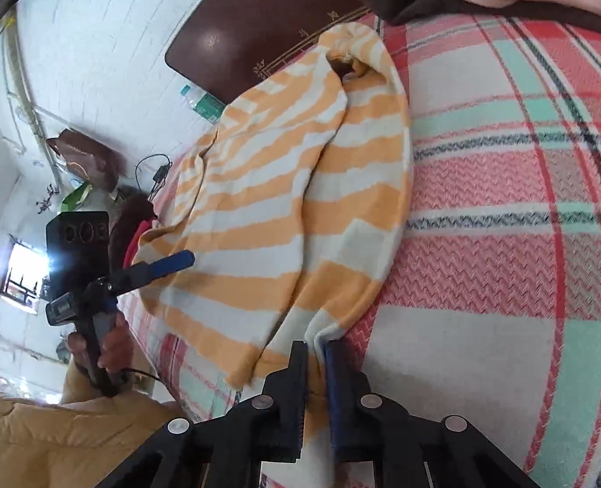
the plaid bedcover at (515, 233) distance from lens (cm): 9.0
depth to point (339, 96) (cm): 22.0
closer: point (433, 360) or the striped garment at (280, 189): point (433, 360)
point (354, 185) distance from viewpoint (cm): 16.5
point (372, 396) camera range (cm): 7.6
